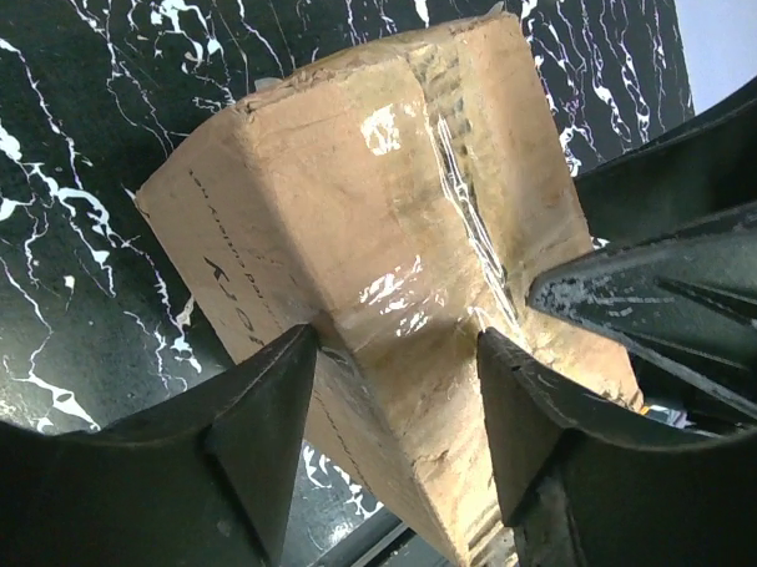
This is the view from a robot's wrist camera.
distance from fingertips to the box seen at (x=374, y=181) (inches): 2
